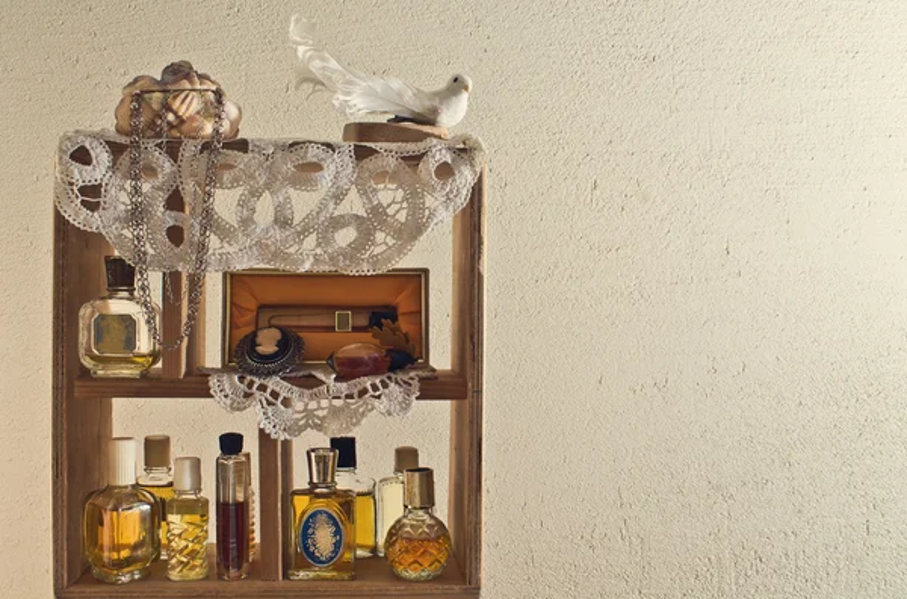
What's the gold perfume bottle at (121, 521)'s width? (Unit: inches)
Answer: 1.7 inches
How far does the gold perfume bottle at (121, 521) extend at its longest? (Unit: inches)
Answer: 3.1 inches
Tell me how wide the perfume bottle at (233, 510) is. (Unit: inches)
Answer: 0.6 inches
Could you estimate how far the white bird figurine at (374, 86) is from the camera? (Unit: inches)
Answer: 34.1 inches
